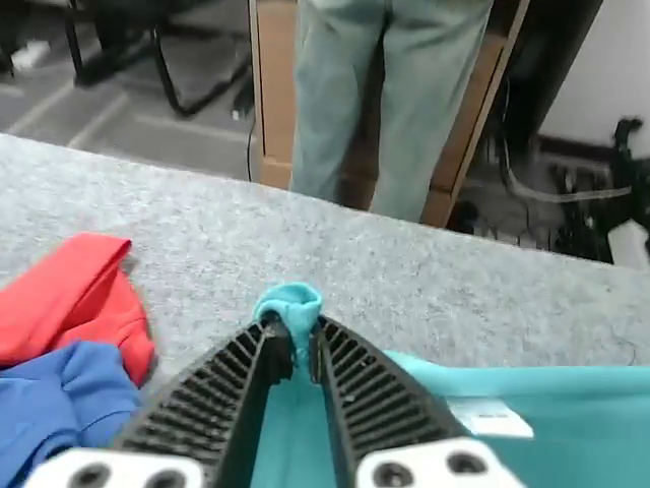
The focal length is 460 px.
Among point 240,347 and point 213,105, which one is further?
point 213,105

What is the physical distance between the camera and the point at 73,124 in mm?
1409

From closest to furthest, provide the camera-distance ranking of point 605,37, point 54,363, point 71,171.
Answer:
point 54,363, point 71,171, point 605,37

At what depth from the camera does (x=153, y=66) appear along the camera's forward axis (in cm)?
163.2

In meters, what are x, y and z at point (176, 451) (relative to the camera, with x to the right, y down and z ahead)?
(-0.023, 0.036, 0.079)

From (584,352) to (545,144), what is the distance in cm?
147.2

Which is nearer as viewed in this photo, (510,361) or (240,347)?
(240,347)

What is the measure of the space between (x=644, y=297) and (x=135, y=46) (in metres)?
1.73

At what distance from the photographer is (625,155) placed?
1378mm

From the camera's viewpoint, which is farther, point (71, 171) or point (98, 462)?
point (71, 171)

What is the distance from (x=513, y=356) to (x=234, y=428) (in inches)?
10.47

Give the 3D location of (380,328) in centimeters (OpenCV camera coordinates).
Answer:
(4.5, 6.1, 31.4)

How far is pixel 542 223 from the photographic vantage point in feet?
4.51

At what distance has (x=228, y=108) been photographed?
4.931 ft

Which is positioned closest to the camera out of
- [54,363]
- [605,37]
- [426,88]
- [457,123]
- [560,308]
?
[54,363]

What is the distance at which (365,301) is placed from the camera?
0.33 metres

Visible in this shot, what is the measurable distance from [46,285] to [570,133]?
1664mm

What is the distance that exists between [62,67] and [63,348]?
1.65m

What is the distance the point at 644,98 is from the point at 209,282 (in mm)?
1584

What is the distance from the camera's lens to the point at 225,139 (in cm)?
140.2

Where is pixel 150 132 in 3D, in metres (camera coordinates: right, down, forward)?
(-0.493, -0.324, 1.405)

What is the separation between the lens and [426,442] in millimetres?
81

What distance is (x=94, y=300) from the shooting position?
1.052 ft
